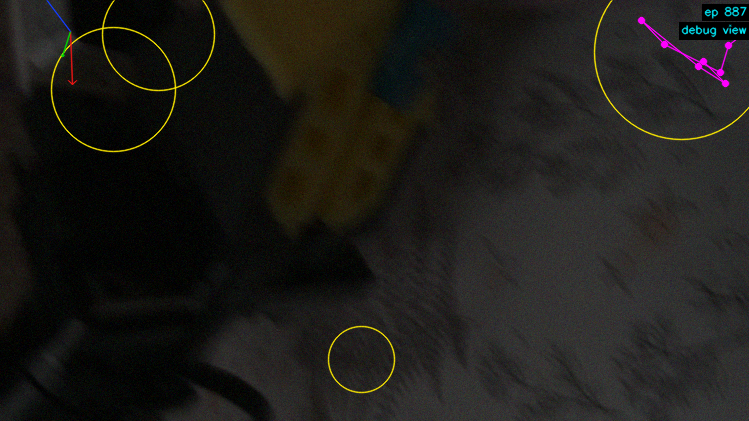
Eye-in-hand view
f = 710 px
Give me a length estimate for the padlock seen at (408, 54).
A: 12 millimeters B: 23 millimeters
B
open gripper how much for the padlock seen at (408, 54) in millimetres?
13 millimeters.
